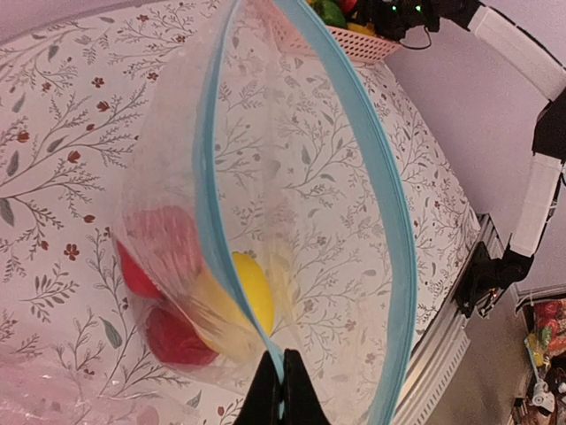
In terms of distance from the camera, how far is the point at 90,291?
0.251m

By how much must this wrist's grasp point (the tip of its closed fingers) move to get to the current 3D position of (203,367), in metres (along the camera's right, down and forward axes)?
(-0.079, 0.111, 0.181)

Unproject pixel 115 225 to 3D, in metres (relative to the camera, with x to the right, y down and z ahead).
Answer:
(-0.171, 0.017, 0.281)

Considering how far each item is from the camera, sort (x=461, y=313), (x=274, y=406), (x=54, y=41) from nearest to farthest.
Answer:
(x=274, y=406)
(x=54, y=41)
(x=461, y=313)

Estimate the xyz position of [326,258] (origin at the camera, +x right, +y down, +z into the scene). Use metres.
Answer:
(0.062, 0.067, 0.396)

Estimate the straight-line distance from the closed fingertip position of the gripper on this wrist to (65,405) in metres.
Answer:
0.276

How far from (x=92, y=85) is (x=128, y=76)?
0.164 ft

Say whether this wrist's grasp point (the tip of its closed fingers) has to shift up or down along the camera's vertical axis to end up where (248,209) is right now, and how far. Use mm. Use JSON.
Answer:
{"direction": "up", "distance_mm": 51}

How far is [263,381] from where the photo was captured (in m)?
0.072

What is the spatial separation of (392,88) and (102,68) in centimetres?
57.5

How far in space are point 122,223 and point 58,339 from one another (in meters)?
0.139

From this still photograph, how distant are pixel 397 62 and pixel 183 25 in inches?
21.05

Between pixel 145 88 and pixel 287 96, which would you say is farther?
pixel 287 96

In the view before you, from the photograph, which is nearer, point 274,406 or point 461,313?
point 274,406

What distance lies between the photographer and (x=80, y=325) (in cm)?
23.6

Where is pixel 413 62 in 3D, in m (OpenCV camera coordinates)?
(0.331, -0.363, 0.640)

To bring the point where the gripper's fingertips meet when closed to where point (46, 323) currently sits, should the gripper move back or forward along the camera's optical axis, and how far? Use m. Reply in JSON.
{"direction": "forward", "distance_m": 0.125}

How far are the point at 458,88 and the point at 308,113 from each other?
42.2cm

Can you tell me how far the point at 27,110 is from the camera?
0.852 feet

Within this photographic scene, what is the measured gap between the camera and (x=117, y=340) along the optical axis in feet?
0.818

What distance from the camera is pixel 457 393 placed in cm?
44.0

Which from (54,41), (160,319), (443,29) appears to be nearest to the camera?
(160,319)

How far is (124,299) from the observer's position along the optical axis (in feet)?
0.871

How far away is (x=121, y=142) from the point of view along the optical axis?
12.19 inches

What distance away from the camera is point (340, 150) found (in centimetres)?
46.3

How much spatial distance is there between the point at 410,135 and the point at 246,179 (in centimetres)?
39.6

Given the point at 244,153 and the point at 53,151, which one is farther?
the point at 244,153
